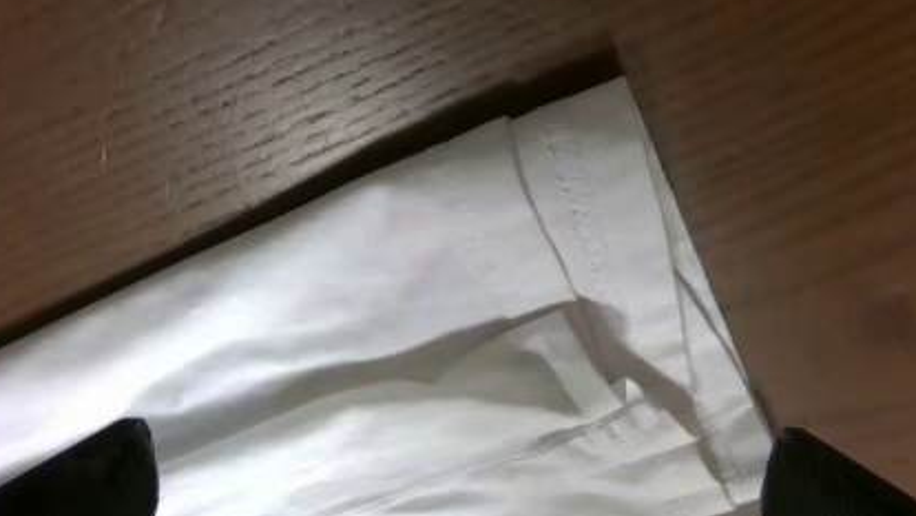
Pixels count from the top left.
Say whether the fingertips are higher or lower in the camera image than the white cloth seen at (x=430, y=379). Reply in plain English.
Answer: In the camera image, the fingertips appear lower than the white cloth seen at (x=430, y=379).
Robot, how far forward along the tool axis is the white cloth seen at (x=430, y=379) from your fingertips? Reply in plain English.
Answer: To be level with the white cloth seen at (x=430, y=379), the gripper must still advance 0.089 m.
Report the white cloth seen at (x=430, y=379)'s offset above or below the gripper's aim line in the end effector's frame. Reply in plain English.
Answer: The TCP, moving up or down in the gripper frame to center on the white cloth seen at (x=430, y=379), needs to go 0.051 m down.
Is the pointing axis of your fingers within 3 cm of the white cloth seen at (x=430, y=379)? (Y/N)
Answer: N
